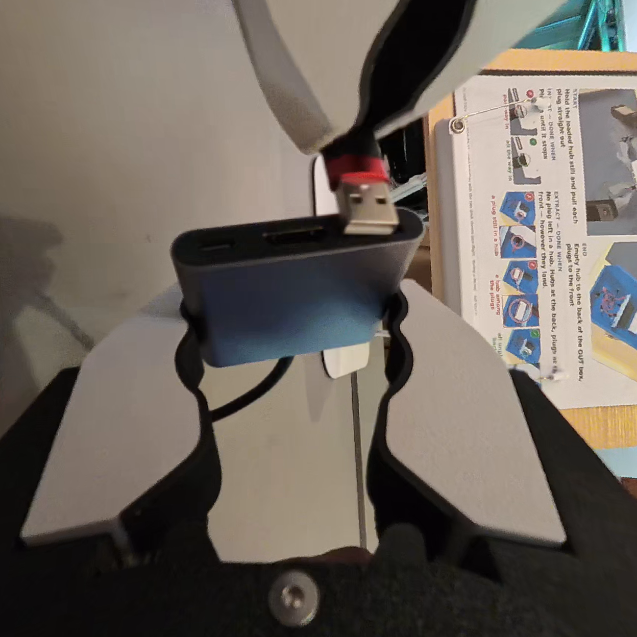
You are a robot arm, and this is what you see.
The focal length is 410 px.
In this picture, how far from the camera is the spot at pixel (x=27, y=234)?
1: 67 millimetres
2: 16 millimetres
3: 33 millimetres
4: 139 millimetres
4
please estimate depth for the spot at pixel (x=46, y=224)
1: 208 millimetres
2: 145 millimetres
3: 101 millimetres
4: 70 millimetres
2
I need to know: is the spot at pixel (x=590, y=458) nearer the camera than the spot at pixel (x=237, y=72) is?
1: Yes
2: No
1
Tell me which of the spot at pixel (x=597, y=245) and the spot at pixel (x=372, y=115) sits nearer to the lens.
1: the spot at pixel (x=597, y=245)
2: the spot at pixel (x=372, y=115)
2
